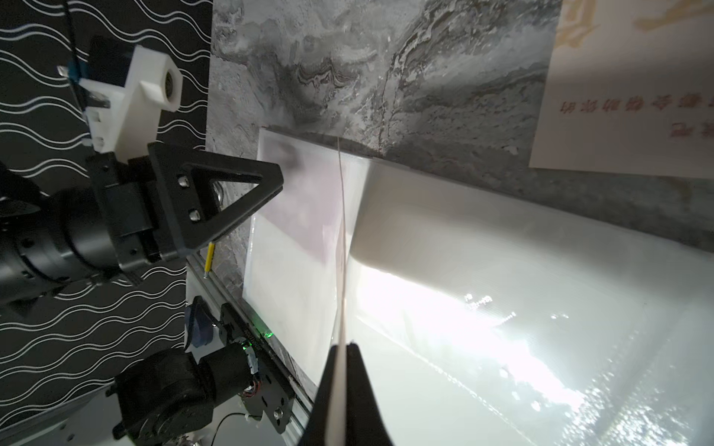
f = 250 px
1. What's the depth to pixel <372, 415>?
around 0.063 m
2. Which is farther out, pixel <560, 420> or pixel <466, 427>?
pixel <466, 427>
3. Which is closest to the camera between pixel <505, 71> and pixel <326, 38>?
pixel <505, 71>
4. What's the distance between pixel <372, 415> and pixel <466, 427>?
around 0.148 m
5. How much distance separates the camera from pixel <176, 160>?
around 0.156 m
